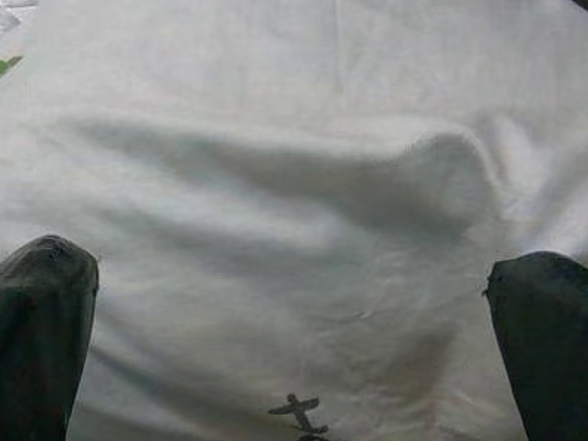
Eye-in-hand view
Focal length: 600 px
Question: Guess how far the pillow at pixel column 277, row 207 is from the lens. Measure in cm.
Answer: 18.6 cm

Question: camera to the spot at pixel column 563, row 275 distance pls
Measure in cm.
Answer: 8.9 cm

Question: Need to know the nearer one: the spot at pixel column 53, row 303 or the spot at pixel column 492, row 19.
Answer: the spot at pixel column 53, row 303

